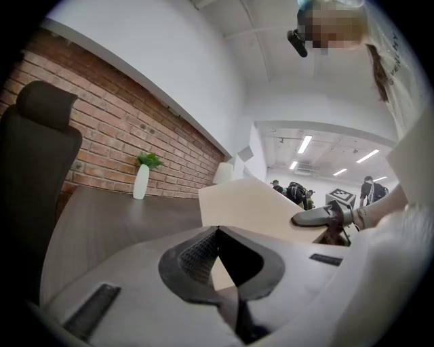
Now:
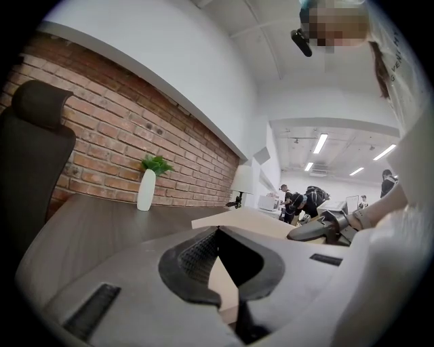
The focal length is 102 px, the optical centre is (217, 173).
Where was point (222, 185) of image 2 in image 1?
[208, 179]
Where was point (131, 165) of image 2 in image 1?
[128, 160]
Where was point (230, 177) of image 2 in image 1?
[215, 173]
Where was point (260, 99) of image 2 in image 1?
[247, 100]
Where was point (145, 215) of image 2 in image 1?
[140, 203]
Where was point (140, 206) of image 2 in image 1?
[135, 196]
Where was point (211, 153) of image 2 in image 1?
[198, 150]
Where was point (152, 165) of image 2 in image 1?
[146, 161]
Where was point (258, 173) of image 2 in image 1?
[241, 169]
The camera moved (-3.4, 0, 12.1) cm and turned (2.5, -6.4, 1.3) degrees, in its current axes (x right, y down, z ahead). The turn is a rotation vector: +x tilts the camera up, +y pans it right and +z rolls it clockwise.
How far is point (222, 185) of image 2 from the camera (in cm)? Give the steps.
Match in image 1: (208, 179)
Lens distortion: small
With the camera's turn undone = (208, 179) rotated by (-2.5, 6.4, -1.3) degrees = (220, 184)
Parallax in x = 220 - 222 = -2 px, too small to triangulate
Estimated depth ~ 116.0 cm
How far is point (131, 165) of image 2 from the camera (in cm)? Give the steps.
Match in image 1: (128, 160)
Lens distortion: too large to triangulate
Estimated depth ~ 46.0 cm
